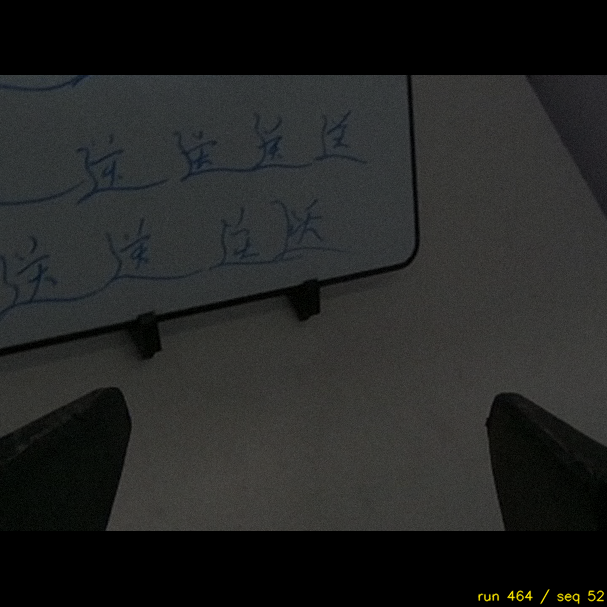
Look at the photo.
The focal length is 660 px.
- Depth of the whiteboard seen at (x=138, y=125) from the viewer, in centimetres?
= 47.6
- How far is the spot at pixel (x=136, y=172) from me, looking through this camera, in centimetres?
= 48.0
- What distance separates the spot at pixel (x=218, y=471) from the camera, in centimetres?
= 49.8
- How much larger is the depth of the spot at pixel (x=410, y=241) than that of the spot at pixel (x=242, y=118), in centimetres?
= 10.7
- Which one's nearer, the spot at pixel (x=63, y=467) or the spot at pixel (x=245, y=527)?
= spot at pixel (x=63, y=467)
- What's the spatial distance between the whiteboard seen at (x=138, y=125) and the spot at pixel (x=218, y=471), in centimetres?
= 25.8
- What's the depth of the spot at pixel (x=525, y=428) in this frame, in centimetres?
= 12.0
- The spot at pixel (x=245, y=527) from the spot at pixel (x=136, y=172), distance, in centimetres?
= 27.0
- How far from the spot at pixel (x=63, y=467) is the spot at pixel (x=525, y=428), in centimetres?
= 8.4
